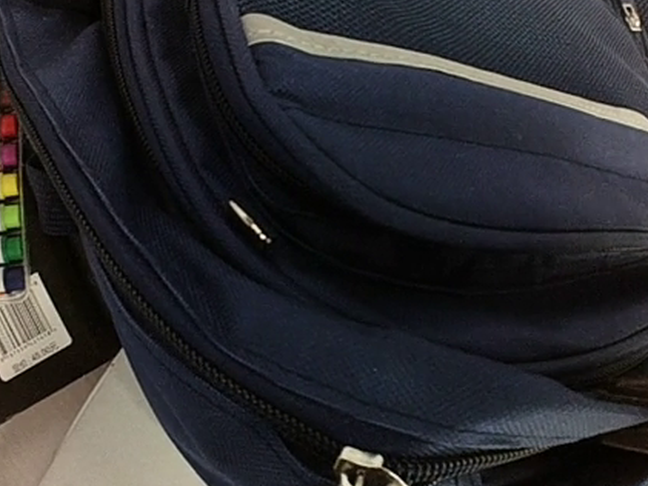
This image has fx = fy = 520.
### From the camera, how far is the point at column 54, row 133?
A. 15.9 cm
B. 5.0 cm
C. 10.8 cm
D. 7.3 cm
C

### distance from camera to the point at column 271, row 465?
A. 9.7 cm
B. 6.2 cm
A

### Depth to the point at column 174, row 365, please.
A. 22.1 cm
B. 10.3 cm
B

